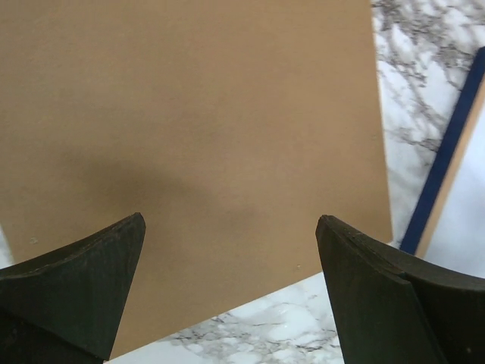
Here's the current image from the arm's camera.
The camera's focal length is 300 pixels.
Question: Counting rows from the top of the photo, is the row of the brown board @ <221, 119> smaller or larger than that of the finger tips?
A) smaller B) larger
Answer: A

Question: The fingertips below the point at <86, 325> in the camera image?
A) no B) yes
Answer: A

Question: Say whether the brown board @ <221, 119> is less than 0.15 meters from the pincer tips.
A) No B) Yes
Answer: B

